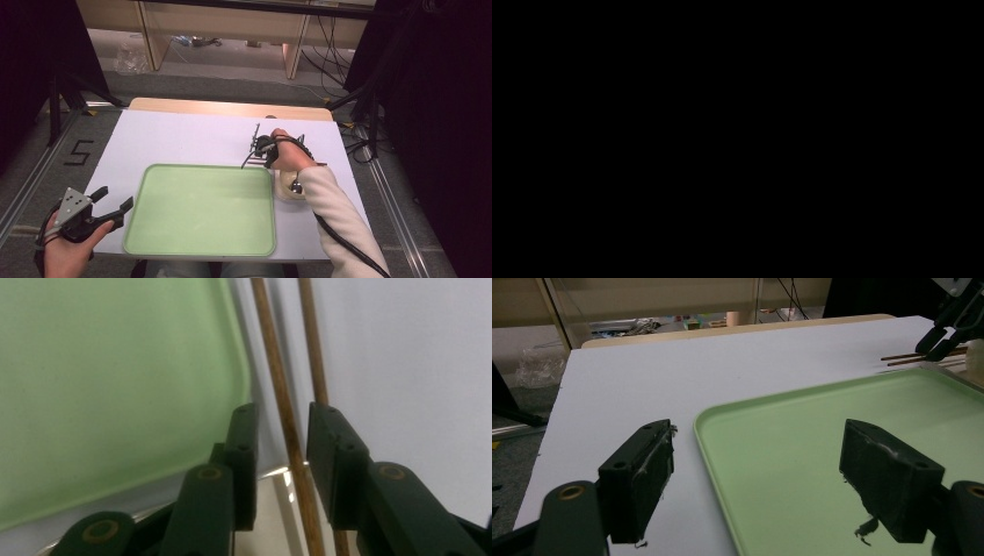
the light green tray seen at (106, 348) distance from viewpoint: 4.2 inches
pixel (26, 481) z-depth: 4.4 inches
3D dist pixel (244, 301) to the light green tray seen at (106, 348): 2.2 inches
pixel (244, 301) camera range: 4.6 inches
real distance pixel (130, 407) to pixel (16, 546): 2.9 inches
range to pixel (130, 407): 4.5 inches
